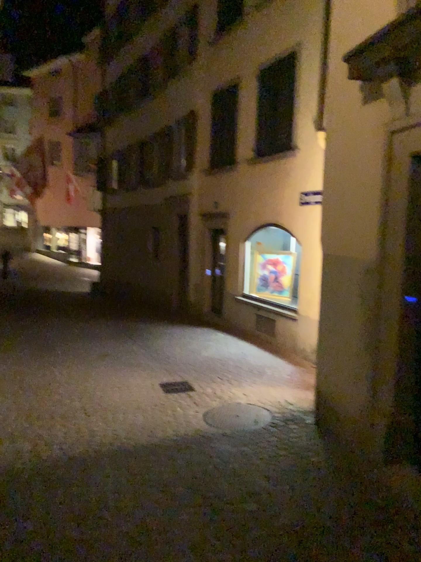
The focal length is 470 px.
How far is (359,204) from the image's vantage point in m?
3.84

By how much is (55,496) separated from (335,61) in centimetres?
424

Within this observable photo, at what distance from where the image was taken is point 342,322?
4.10 metres

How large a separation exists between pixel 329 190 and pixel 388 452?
2290mm

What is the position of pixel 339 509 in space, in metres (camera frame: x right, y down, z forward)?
(0.85, 1.53, 3.03)

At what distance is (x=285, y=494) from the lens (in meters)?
3.22

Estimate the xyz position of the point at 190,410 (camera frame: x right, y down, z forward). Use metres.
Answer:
(-0.20, 1.41, 4.85)

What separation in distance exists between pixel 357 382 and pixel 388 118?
6.83 feet

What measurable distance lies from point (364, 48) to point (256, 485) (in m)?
3.25

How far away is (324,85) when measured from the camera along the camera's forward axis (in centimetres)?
450

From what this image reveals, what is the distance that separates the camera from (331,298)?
169 inches

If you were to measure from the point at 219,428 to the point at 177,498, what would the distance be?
1314 mm

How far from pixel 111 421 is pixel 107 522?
1707mm

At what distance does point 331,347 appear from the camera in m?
4.28

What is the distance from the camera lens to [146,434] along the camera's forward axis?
422 centimetres

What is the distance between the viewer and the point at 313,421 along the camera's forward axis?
4535mm

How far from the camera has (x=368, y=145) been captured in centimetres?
372

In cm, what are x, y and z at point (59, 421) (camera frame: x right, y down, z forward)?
(-143, 140, 443)
